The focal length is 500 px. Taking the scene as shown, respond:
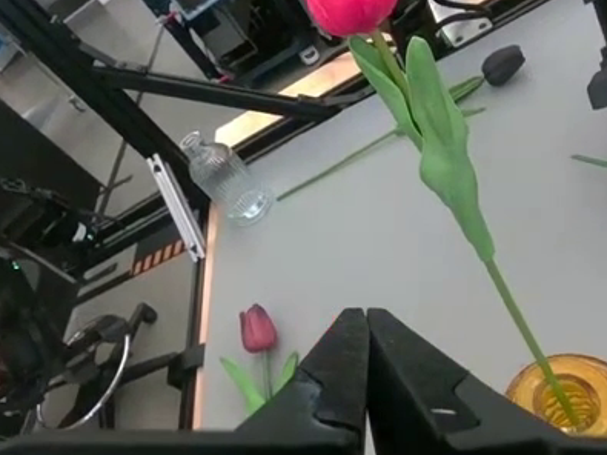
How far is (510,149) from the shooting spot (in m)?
0.482

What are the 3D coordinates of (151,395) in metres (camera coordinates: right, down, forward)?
(-0.542, 0.602, 1.772)

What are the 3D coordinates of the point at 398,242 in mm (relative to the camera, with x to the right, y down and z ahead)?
(95, 15, 490)

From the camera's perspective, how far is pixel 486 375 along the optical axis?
0.364 meters

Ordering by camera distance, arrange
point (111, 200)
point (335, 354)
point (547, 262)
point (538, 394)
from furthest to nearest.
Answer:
point (111, 200)
point (547, 262)
point (538, 394)
point (335, 354)

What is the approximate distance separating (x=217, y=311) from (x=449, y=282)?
0.894ft

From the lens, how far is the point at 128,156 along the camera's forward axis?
3289 millimetres

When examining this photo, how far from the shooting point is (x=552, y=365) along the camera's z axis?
0.830 ft

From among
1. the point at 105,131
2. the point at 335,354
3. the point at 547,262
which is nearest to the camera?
the point at 335,354

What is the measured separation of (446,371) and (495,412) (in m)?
0.013

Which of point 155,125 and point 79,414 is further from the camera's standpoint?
point 79,414

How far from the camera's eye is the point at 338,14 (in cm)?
19.0

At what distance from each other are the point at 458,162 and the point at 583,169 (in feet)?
0.974

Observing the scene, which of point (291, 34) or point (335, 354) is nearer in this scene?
point (335, 354)

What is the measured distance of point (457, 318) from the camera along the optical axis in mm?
406

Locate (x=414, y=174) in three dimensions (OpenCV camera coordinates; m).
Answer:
(0.120, -0.057, 0.535)

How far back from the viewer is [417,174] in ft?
1.749

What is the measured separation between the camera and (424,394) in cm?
6.7

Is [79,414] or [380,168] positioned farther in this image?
[79,414]

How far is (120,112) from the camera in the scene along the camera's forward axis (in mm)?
627

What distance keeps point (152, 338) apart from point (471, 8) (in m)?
1.748

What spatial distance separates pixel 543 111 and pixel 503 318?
9.10 inches

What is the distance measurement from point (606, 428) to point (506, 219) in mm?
244
